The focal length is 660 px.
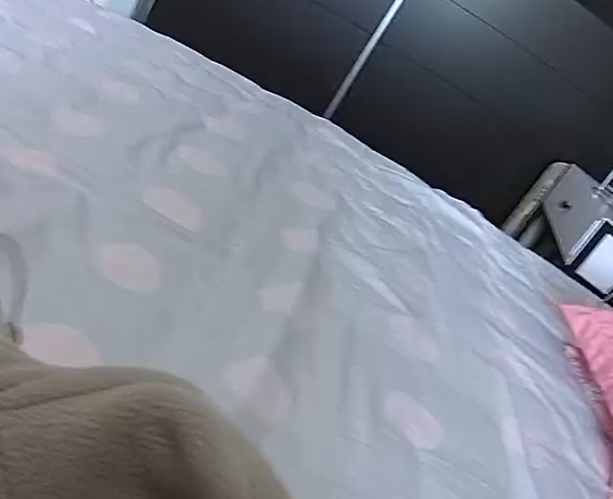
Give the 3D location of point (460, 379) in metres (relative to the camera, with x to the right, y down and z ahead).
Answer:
(0.183, 0.149, 0.754)

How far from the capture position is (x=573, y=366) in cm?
96.3

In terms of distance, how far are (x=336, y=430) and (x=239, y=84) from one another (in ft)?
2.586

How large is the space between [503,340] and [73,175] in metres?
0.610

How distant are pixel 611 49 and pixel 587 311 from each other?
1.374m

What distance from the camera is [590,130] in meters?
2.041

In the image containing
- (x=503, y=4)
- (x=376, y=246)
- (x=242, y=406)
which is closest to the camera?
(x=242, y=406)

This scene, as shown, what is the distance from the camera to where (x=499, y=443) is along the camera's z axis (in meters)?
0.688

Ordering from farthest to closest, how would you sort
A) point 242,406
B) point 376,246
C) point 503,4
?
1. point 503,4
2. point 376,246
3. point 242,406

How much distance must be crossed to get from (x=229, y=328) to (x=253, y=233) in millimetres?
189

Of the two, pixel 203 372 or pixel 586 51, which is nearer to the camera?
pixel 203 372

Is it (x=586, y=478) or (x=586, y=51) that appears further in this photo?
(x=586, y=51)

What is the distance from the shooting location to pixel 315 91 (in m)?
2.158

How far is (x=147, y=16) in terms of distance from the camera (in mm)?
2148

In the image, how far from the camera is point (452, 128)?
2121mm

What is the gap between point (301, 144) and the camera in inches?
43.07

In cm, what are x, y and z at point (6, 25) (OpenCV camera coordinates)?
(-46.7, -37.7, 93.7)

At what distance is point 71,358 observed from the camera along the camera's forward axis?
47.7 cm

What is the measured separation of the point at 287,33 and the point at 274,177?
1317 mm

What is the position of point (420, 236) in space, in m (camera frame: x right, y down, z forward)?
(0.178, -0.023, 1.035)

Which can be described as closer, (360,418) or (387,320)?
(360,418)

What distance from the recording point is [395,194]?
1.129 m

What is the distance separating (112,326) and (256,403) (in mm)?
137
